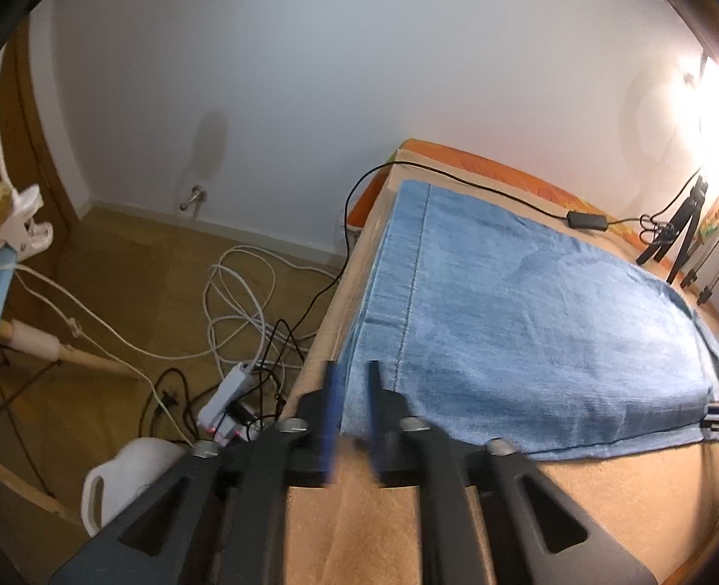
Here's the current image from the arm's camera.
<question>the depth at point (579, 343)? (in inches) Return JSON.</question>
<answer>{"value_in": 6.8}</answer>
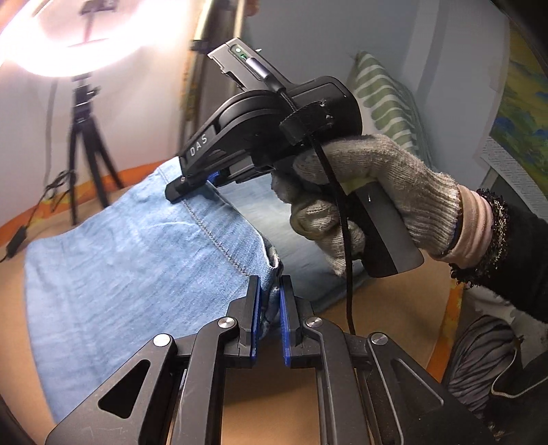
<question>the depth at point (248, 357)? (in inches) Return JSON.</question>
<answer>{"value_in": 2.5}</answer>
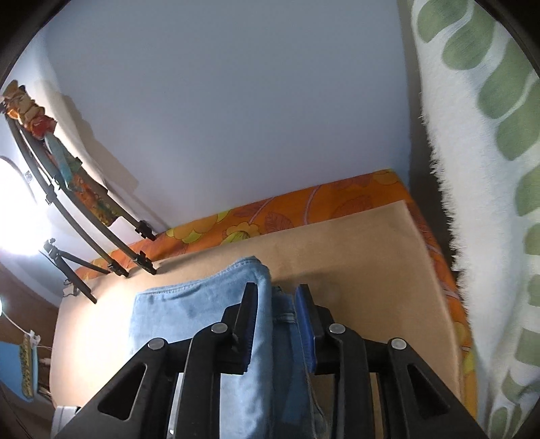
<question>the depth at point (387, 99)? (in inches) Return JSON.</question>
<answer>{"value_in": 8.4}</answer>
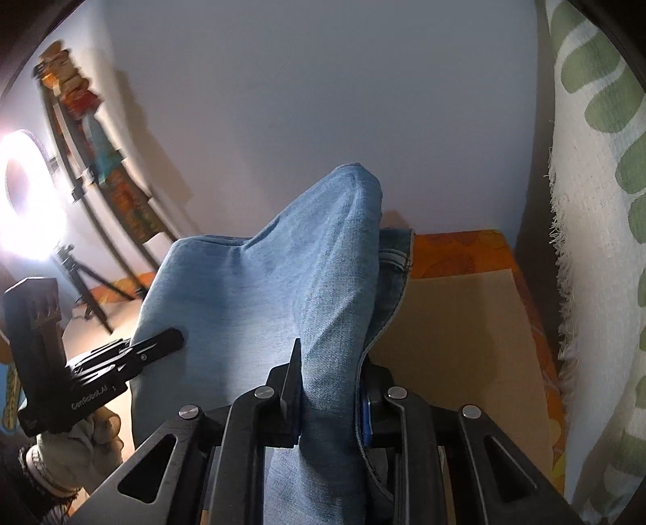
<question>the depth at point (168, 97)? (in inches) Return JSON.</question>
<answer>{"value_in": 7.7}</answer>
